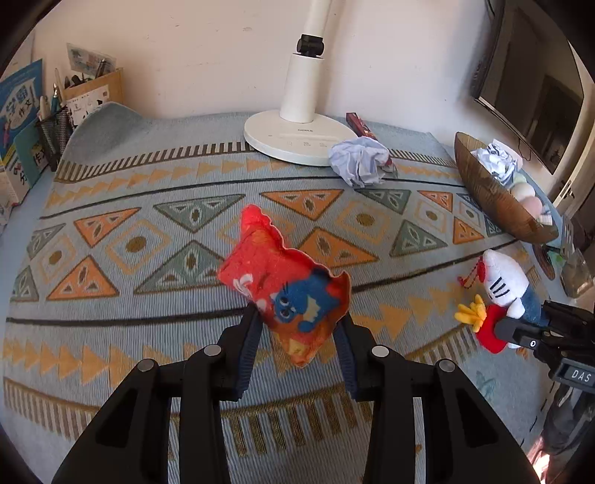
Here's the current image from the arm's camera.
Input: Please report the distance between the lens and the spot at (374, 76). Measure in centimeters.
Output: 30.4
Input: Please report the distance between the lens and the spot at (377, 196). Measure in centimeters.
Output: 23.2
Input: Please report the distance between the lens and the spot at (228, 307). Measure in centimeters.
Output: 13.4
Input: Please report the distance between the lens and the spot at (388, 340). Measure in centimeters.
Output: 13.5
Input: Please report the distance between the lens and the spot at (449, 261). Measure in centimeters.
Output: 19.1
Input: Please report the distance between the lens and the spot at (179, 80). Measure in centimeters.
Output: 24.3
